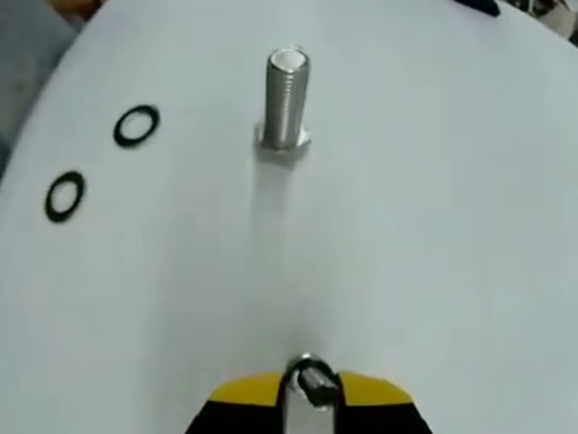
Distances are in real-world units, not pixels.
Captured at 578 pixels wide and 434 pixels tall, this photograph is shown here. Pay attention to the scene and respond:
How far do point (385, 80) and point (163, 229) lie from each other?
18.4 centimetres

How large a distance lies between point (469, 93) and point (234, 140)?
0.648 feet

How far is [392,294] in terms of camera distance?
0.149m

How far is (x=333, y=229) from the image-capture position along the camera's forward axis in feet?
0.524

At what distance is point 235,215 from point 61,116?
172 millimetres

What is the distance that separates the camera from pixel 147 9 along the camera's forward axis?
23.4 centimetres

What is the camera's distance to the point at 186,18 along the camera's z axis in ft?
0.740

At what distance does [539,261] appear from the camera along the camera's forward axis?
0.162 meters

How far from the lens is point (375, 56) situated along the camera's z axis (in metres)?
0.215

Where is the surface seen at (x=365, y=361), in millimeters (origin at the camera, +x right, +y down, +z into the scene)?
(38, 71, 136)

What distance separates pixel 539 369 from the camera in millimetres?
134

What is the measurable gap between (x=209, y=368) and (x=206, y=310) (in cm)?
2.9

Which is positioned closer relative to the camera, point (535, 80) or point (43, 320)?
point (43, 320)

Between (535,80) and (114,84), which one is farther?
(535,80)

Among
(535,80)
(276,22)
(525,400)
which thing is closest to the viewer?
(525,400)

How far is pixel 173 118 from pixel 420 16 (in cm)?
27.1

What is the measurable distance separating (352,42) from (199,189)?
173 millimetres

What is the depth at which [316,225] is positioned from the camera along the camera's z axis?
0.160 meters

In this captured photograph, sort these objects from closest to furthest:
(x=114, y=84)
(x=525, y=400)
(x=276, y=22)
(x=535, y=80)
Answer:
(x=525, y=400) < (x=114, y=84) < (x=276, y=22) < (x=535, y=80)

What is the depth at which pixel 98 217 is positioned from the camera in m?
0.154

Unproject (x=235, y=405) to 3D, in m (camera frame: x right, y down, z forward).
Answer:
(-0.015, 0.052, 0.073)

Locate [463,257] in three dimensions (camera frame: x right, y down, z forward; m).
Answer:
(0.103, 0.022, 0.159)

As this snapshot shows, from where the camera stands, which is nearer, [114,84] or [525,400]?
[525,400]
